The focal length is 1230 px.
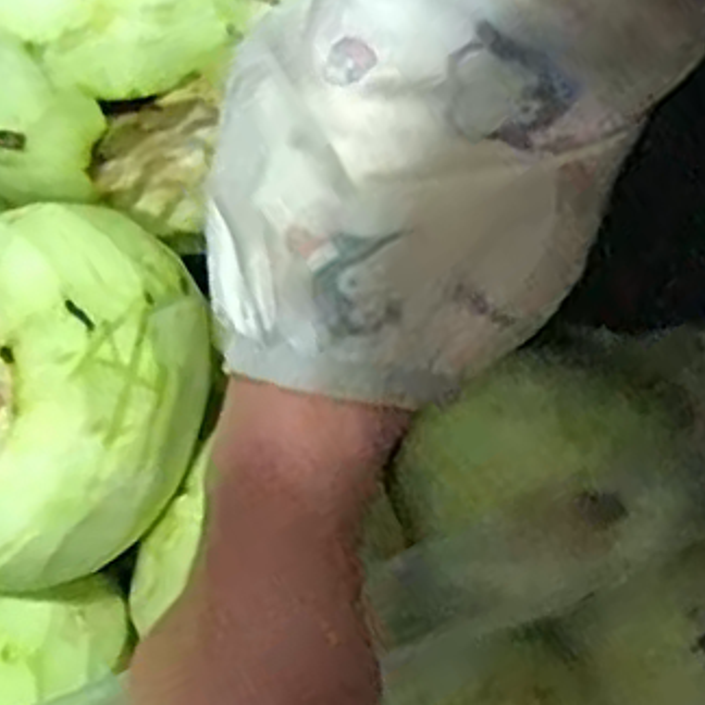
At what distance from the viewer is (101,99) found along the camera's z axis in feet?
1.372

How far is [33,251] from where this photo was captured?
15.85 inches

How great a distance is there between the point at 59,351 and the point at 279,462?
0.369 ft

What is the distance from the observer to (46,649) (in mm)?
463

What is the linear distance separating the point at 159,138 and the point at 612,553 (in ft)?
0.740

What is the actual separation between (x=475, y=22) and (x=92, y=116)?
0.161 metres

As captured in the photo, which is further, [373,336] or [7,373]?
[7,373]

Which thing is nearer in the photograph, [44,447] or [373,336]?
[373,336]

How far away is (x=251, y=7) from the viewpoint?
0.430m

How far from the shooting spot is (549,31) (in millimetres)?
310

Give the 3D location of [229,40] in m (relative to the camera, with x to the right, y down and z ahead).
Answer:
(-0.040, -0.103, 0.428)

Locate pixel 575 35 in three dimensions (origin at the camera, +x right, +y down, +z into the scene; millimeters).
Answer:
(55, -78, 311)

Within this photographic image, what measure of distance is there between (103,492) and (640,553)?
20.5 cm

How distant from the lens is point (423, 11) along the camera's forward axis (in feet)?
1.019

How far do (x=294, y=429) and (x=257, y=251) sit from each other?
46mm

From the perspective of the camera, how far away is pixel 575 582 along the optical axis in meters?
0.464

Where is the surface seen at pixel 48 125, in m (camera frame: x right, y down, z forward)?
(-0.099, -0.074, 0.422)

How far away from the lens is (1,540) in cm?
40.5

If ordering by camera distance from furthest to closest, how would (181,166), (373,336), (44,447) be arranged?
(181,166), (44,447), (373,336)

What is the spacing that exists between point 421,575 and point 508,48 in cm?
21.1

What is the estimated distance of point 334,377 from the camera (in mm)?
308

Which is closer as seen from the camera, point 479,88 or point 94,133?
point 479,88

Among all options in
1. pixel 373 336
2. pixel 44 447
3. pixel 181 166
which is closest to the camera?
pixel 373 336
